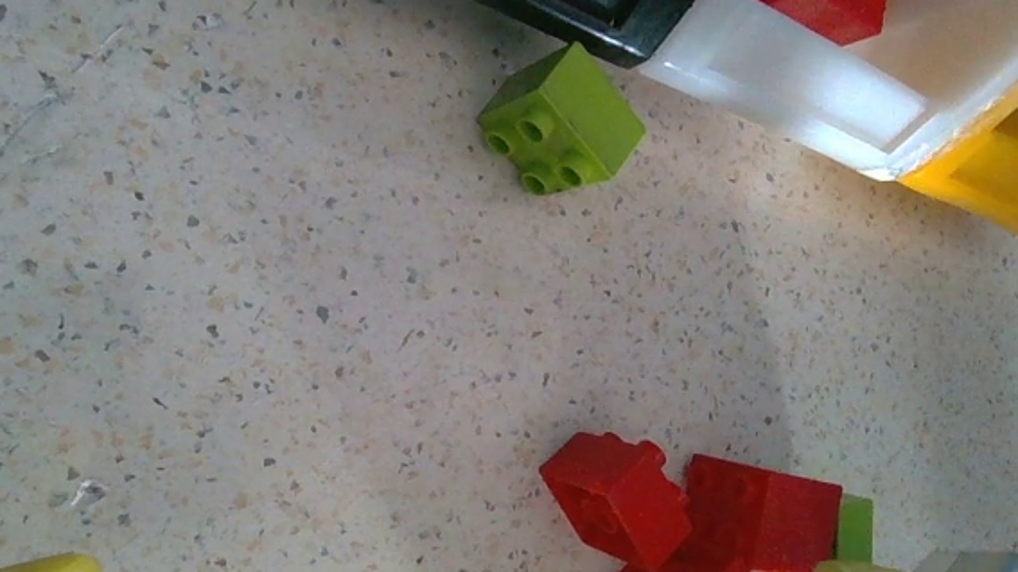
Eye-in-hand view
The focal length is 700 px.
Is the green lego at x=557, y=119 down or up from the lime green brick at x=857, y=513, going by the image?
Up.

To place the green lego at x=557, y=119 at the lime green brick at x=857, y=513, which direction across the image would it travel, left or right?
Right.

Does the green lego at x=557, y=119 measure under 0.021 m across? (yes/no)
No.

